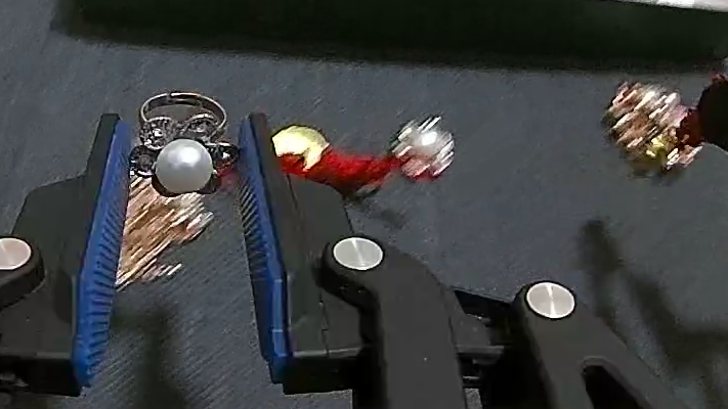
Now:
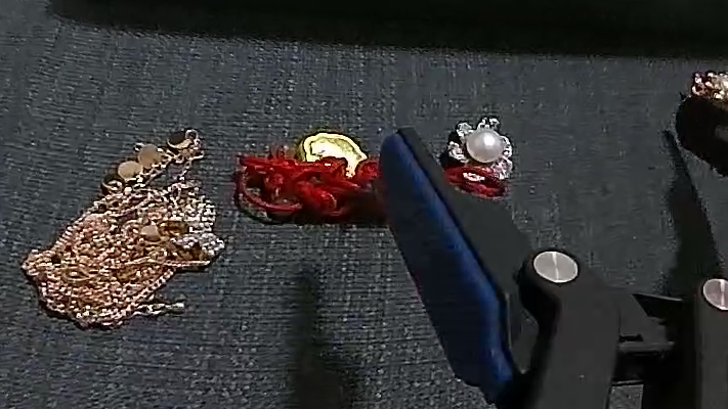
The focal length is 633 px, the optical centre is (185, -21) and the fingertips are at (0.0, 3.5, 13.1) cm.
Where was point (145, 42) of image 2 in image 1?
[137, 57]
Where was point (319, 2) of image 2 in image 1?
[285, 24]
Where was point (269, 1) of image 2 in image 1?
[242, 23]
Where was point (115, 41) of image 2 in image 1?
[111, 56]
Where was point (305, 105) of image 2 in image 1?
[272, 112]
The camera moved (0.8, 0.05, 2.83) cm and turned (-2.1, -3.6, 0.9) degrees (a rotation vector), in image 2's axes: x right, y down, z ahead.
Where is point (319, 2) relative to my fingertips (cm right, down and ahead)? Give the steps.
In image 1: (285, 24)
Lens distortion: small
Without the rotation = (285, 24) rotated by (2.1, 3.6, -0.9) degrees = (327, -1)
Parallax in x = 327 − 319 = 8 px, too small to triangulate
Depth by eye ≈ 19.0 cm
Right of the camera = (x − centre x) × depth ÷ focal length = (319 − 185) × 19.0 ÷ 633 = 4.0 cm
Down from the camera = (y − centre y) × depth ÷ focal length = (2 − (-21)) × 19.0 ÷ 633 = 0.7 cm
Offset = (right, down, depth) − fingertips = (4.0, 0.7, 19.0) − (0.0, 3.5, 13.1) = (4.0, -2.8, 5.9) cm
Between the fingers? no
